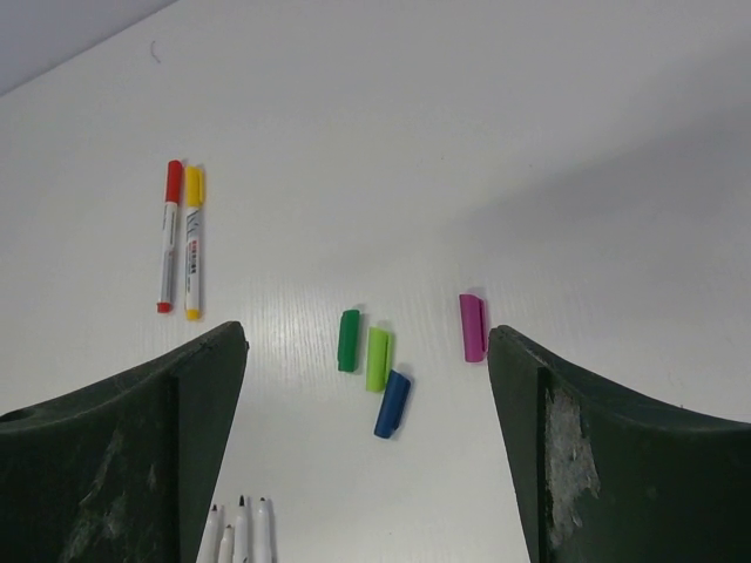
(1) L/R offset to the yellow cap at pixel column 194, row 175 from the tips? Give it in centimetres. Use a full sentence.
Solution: The arm's lateral step to align the jaws with the yellow cap at pixel column 194, row 175 is 16.7 centimetres to the left.
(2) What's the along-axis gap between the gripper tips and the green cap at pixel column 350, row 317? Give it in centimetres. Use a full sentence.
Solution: The forward offset of the green cap at pixel column 350, row 317 from the gripper's fingertips along the gripper's pointing direction is 9.6 centimetres.
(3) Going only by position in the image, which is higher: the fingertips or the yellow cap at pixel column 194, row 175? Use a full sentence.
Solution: In the image, the yellow cap at pixel column 194, row 175 appears higher than the fingertips.
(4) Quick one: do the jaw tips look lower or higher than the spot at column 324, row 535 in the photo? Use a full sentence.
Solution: In the photo, the jaw tips appear higher than the spot at column 324, row 535.
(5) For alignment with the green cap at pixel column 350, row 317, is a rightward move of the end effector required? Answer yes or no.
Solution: no
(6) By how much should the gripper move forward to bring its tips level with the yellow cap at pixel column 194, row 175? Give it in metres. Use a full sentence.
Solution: For the fingertips to be even with the yellow cap at pixel column 194, row 175, the arm must advance 0.247 metres.
